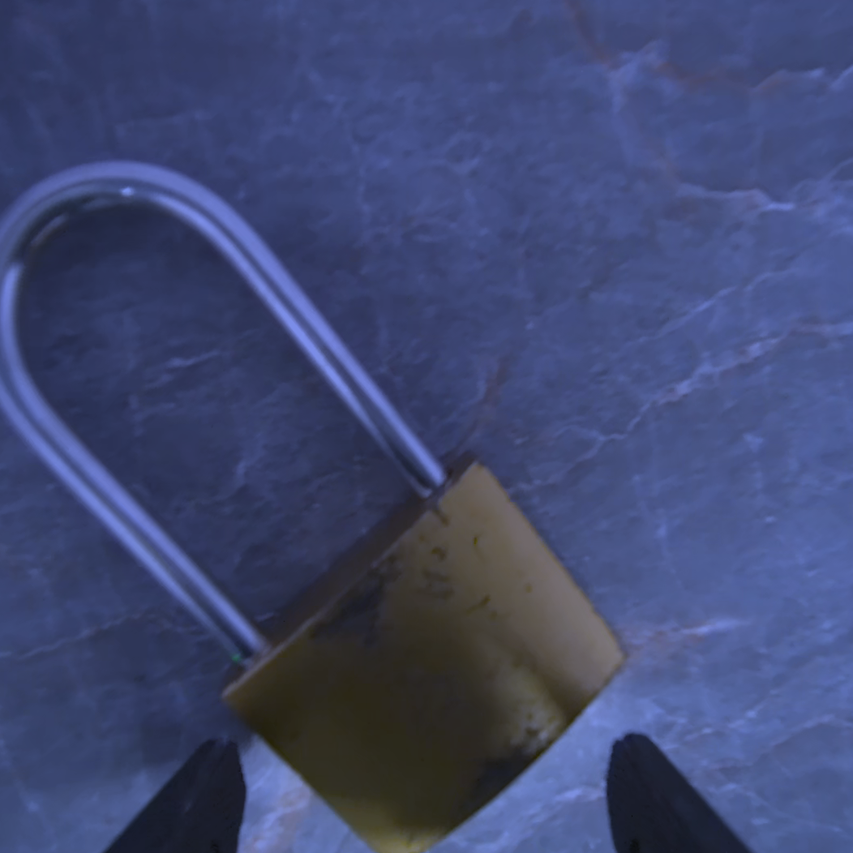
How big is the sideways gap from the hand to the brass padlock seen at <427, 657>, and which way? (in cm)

0.3 centimeters right.

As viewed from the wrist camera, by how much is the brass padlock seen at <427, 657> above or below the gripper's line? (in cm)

2.1 centimeters up.

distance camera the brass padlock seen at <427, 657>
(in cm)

8.9 centimeters.

